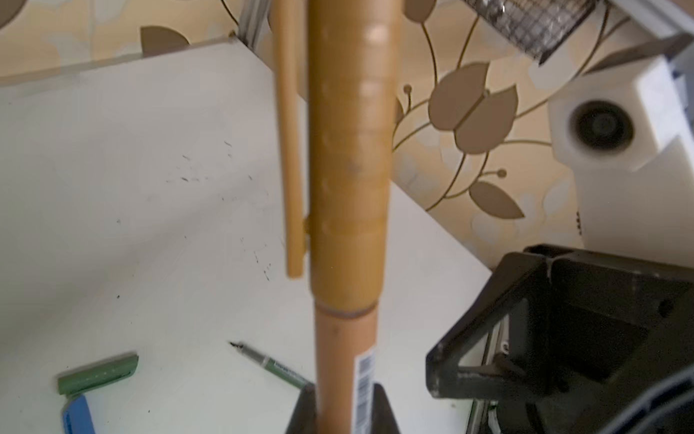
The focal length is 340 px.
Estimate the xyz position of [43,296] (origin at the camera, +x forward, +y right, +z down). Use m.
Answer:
(0.310, -0.284, 0.069)

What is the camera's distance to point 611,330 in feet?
0.47

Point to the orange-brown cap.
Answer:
(349,121)

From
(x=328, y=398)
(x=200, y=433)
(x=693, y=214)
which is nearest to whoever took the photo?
(x=328, y=398)

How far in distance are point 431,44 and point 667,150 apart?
0.54 metres

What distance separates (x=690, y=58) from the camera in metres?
0.11

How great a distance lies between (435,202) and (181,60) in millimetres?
553

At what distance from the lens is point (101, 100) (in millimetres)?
458

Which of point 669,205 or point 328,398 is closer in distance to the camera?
point 328,398

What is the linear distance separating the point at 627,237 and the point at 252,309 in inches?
13.94

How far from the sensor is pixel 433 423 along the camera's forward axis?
1.391ft

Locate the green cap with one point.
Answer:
(98, 374)

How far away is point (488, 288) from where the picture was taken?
154 millimetres

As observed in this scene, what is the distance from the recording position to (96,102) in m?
0.45

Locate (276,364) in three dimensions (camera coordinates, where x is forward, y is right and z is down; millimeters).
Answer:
(366, -77, 150)

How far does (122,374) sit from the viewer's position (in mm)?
301

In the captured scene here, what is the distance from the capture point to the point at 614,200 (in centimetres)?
14.3

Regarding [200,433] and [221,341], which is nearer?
[200,433]

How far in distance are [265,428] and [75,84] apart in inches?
19.06
